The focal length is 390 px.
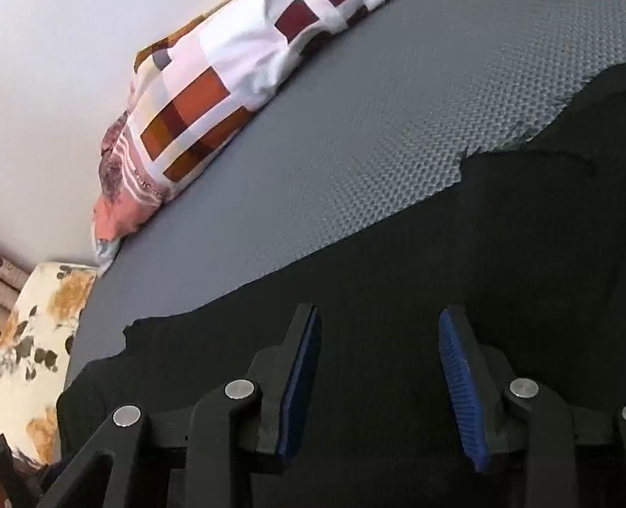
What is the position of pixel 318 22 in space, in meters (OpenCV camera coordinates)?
(-0.002, -0.281, 0.412)

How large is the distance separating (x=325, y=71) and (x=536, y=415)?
1.393ft

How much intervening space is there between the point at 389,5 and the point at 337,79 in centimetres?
12.9

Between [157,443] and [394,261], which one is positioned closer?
[157,443]

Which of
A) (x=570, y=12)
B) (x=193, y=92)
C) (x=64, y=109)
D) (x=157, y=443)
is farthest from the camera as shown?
(x=64, y=109)

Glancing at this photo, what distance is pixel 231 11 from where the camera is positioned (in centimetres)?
46.0

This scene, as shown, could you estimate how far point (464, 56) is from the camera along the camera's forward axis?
0.240 m

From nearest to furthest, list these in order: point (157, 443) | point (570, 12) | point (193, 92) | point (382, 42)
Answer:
1. point (157, 443)
2. point (570, 12)
3. point (382, 42)
4. point (193, 92)

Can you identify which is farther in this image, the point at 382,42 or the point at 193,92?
the point at 193,92

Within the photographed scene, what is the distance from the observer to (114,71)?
2.048ft

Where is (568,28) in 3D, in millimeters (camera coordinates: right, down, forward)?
(158, -142, 173)

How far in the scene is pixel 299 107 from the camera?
411mm

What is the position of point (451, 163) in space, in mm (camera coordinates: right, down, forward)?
(78, -51, 206)

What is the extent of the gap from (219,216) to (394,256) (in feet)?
0.961

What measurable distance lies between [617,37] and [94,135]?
0.916 m

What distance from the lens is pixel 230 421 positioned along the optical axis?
0.073 metres

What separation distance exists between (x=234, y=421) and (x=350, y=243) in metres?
0.149

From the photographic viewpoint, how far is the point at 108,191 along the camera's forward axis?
686 mm

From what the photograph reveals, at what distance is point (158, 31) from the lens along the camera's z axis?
563 mm

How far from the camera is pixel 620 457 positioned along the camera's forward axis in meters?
0.050

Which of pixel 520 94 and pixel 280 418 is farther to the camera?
pixel 520 94

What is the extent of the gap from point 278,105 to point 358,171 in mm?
245

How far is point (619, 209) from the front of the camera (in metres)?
0.106
